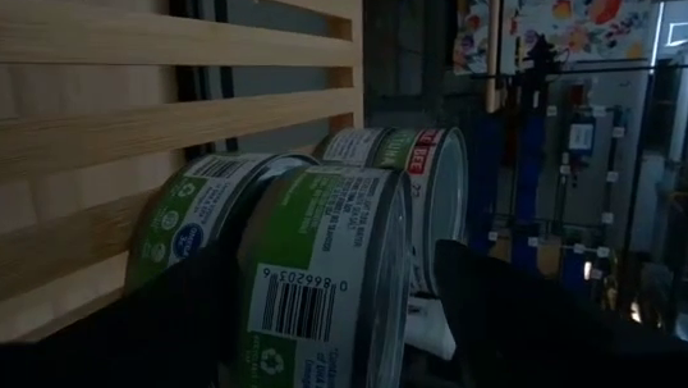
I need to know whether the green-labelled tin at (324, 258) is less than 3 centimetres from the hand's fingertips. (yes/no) Yes
